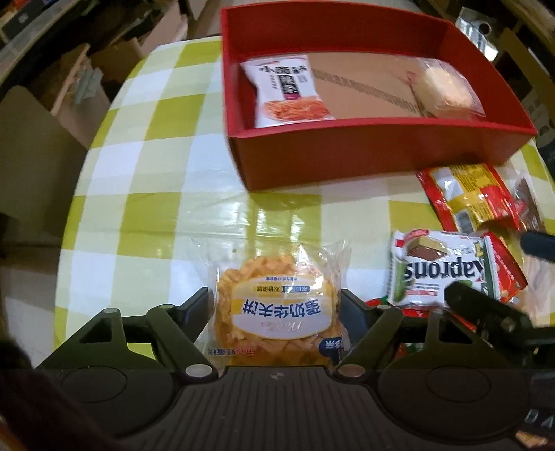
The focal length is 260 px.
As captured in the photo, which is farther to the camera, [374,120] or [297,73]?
[297,73]

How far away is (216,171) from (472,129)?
0.673 feet

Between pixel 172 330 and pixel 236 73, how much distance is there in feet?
0.66

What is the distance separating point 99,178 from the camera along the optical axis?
0.21m

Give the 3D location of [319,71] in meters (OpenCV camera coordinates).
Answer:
(0.045, -0.172, 0.232)

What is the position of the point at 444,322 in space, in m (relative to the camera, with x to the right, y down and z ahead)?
(0.064, 0.034, 0.080)

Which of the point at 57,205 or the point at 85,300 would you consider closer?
the point at 85,300

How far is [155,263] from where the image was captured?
0.609ft

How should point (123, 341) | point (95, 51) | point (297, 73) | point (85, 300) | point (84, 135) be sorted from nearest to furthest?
point (123, 341) → point (85, 300) → point (297, 73) → point (84, 135) → point (95, 51)

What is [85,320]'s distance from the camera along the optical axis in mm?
173

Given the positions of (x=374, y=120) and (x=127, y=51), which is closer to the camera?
(x=374, y=120)

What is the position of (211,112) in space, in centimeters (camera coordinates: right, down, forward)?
(-6.2, -11.6, 22.2)

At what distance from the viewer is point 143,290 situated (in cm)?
18.0

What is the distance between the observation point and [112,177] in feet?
0.68

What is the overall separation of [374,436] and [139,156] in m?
0.26

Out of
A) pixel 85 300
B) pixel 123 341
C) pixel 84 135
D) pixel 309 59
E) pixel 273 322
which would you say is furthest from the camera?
pixel 84 135

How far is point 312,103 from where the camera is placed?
186mm

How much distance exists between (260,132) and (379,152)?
0.284 feet

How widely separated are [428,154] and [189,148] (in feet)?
0.66

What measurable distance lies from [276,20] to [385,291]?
0.916 ft

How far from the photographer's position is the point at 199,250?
0.615 ft

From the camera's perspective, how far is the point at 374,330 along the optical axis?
82 millimetres

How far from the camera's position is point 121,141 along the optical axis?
0.22m
